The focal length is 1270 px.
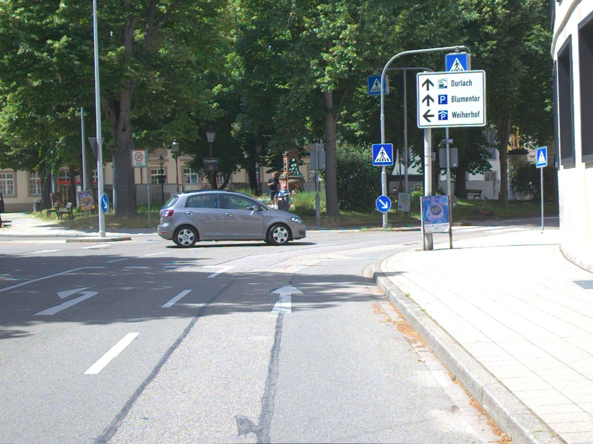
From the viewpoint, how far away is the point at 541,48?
67.3m

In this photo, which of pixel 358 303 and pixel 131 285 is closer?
pixel 358 303

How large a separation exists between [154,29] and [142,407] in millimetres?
47363

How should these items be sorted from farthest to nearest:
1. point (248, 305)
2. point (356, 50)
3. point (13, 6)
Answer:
point (356, 50) → point (13, 6) → point (248, 305)

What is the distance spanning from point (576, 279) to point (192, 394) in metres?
9.78

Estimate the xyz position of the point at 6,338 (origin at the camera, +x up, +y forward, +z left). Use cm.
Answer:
(-117, 1285, 293)

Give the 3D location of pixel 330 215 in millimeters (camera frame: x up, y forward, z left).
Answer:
(274, 51609, -1388)

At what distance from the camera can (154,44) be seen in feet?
167

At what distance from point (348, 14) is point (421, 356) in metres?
40.0

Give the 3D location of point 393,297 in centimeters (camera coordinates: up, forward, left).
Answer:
(-105, 1788, -136)

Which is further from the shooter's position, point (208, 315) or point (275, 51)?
point (275, 51)

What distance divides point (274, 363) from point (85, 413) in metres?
2.66

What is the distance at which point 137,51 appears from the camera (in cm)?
4852

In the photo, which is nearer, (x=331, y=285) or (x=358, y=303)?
(x=358, y=303)

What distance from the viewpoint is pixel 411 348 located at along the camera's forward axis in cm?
1191

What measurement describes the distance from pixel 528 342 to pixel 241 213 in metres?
24.3

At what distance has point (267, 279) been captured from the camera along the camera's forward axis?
71.3 ft

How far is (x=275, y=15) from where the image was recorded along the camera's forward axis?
5537 centimetres

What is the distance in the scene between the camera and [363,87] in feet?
175

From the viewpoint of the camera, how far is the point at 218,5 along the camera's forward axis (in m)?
49.6

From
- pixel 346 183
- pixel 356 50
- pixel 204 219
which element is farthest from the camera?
pixel 346 183

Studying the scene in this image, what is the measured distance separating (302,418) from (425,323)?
5181 mm

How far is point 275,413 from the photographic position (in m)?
8.48
